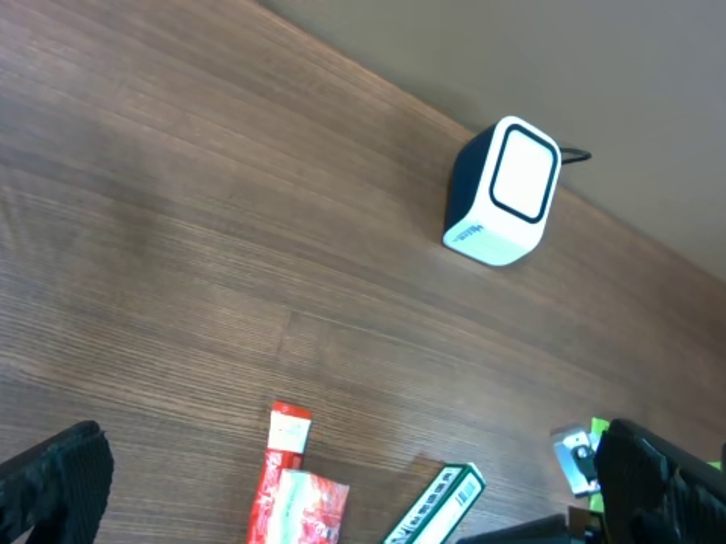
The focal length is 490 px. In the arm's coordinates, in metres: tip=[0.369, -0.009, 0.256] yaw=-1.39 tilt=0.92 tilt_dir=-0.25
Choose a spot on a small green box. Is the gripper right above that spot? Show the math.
Small green box: at (431, 520)
Where the gripper would land: (154, 449)
Offset right in the image ≈ 0.199 m
Offset up in the image ≈ -0.048 m
Image right, in the arm's axes = (cos(yaw), sin(yaw)) = (cos(-1.39), sin(-1.39)) = (0.180, -0.984)
Image up, in the arm's axes = (-sin(yaw), cos(yaw)) = (0.984, 0.180)
Move = offset right * image right + offset up * image up = 0.199 * (0.180, -0.984) + (-0.048) * (0.984, 0.180) = (-0.011, -0.204) m
Goal = tip + move = (0.369, -0.009) + (-0.011, -0.204) = (0.358, -0.213) m
Distance to move = sqrt((-0.011)^2 + (-0.204)^2) = 0.204 m
Lined up (within 0.02 m)? 0.204 >= 0.02, so no
